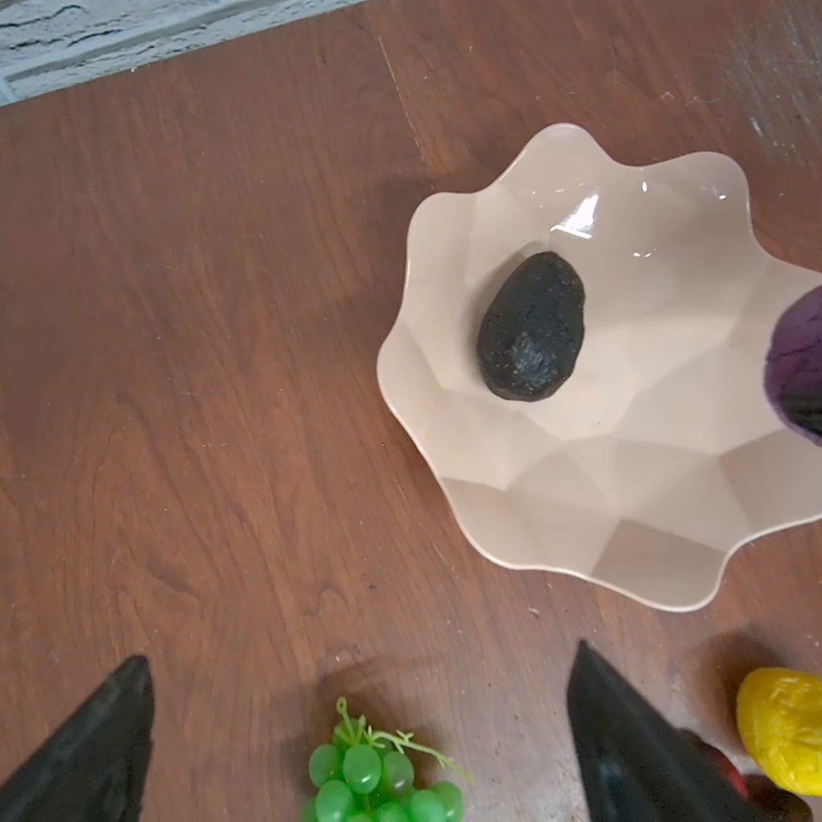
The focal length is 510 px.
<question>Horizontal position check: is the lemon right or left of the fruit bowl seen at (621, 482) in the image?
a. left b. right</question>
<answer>b.</answer>
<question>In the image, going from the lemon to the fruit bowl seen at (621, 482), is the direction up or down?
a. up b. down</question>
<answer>a.</answer>
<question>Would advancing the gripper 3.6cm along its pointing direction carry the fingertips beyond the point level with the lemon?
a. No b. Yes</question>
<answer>a.</answer>
